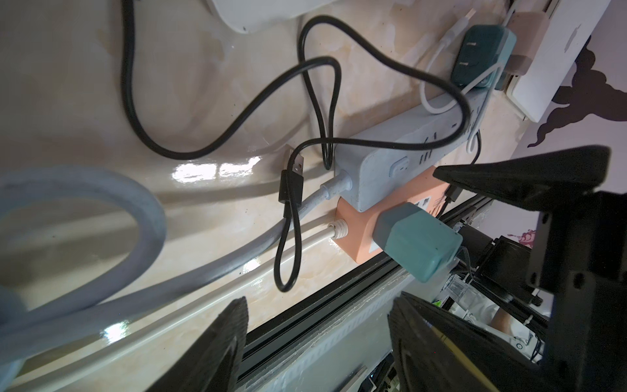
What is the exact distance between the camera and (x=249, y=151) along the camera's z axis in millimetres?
108

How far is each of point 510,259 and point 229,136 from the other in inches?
18.13

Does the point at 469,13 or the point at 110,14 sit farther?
the point at 469,13

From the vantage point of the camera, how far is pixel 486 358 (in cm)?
11.6

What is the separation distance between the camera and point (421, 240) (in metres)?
0.144

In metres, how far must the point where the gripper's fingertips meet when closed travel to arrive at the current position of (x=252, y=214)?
0.061

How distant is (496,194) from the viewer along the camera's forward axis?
6.19 inches

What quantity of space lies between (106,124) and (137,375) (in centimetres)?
13.8

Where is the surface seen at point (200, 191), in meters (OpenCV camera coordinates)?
(-0.053, 0.001, 0.103)

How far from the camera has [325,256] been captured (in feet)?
0.656

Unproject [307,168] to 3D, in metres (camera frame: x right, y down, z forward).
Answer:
(-0.004, -0.013, 0.137)

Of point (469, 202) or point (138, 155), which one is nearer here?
point (138, 155)

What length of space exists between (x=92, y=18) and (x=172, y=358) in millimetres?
167

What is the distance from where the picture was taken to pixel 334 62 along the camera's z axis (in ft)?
0.359

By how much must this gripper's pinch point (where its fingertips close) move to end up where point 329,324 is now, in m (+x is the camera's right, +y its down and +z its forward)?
(0.019, 0.103, 0.174)

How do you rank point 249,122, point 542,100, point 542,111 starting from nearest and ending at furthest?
point 249,122 → point 542,100 → point 542,111

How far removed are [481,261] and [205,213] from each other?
17.59 inches

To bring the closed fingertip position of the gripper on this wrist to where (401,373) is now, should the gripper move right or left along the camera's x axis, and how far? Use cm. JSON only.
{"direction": "right", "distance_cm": 3.3}

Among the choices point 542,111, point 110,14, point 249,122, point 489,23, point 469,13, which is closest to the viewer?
point 110,14

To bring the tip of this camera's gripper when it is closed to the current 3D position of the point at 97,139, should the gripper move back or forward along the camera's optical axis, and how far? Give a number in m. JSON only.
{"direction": "back", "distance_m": 0.022}

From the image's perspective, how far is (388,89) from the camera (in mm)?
151

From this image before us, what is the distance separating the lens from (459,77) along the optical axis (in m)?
0.190

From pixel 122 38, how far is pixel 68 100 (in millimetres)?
24

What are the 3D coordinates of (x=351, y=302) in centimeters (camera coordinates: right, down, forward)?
(4.9, 13.7, 28.8)

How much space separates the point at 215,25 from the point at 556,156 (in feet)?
0.586

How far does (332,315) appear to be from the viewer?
268 millimetres

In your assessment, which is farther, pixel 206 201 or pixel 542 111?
pixel 542 111
